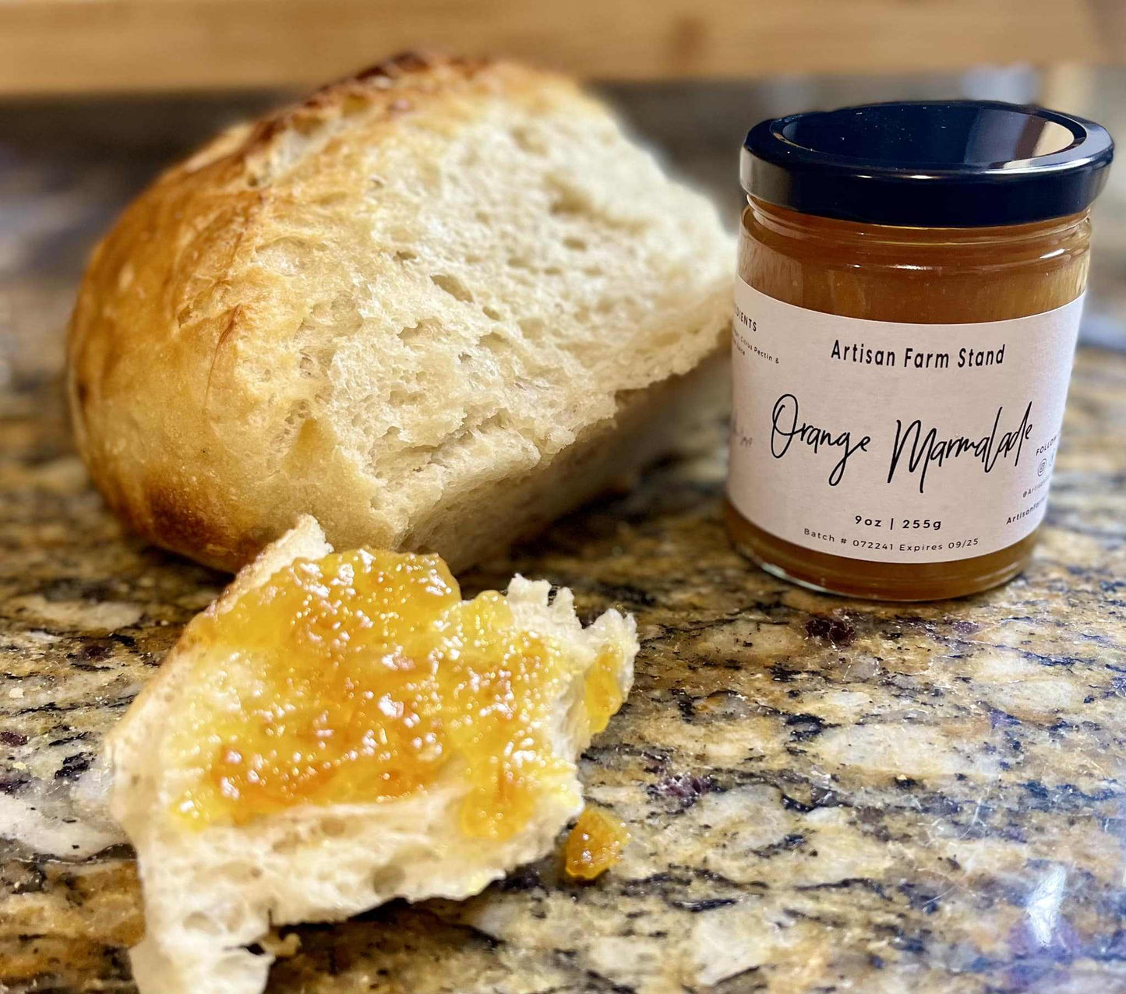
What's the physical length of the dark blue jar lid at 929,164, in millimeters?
It's 71 millimeters long.
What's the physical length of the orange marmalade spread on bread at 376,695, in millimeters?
It's 76 millimeters long.
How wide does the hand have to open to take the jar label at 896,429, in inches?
It measures about 2.6 inches.
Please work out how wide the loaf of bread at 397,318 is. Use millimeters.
I'd say 147 millimeters.
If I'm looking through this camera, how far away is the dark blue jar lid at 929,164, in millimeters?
Depth: 313 millimeters.
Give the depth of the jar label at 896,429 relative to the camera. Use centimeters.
33.4 centimeters or so.
